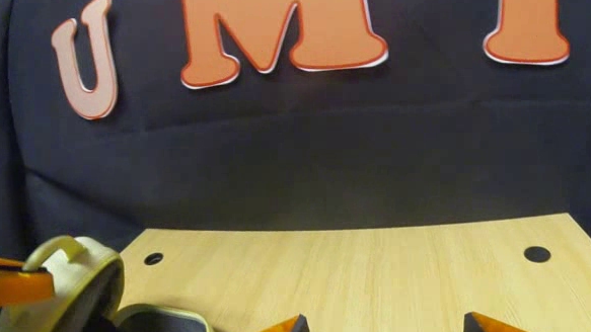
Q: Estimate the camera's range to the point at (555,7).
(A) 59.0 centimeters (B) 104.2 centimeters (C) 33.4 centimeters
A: (C) 33.4 centimeters
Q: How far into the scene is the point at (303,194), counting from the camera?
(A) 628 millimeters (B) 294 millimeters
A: (A) 628 millimeters
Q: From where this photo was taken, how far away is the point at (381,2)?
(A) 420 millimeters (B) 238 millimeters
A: (A) 420 millimeters
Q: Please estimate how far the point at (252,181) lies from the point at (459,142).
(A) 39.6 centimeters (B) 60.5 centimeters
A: (A) 39.6 centimeters
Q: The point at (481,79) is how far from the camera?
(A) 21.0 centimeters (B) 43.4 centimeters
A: (B) 43.4 centimeters
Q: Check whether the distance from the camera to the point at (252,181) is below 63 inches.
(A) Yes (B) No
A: (A) Yes
